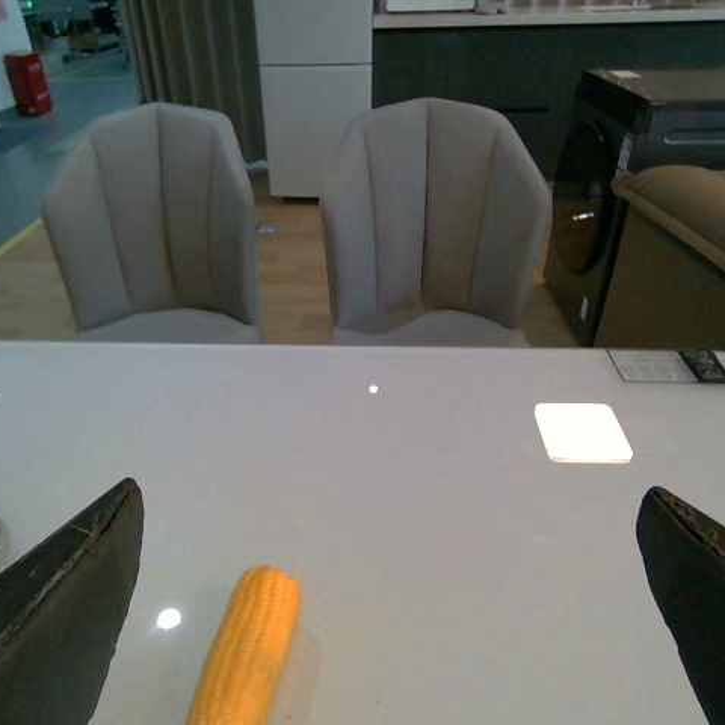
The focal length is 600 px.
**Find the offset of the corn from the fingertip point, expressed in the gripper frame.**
Left 6.6 cm, down 27.7 cm and forward 16.9 cm

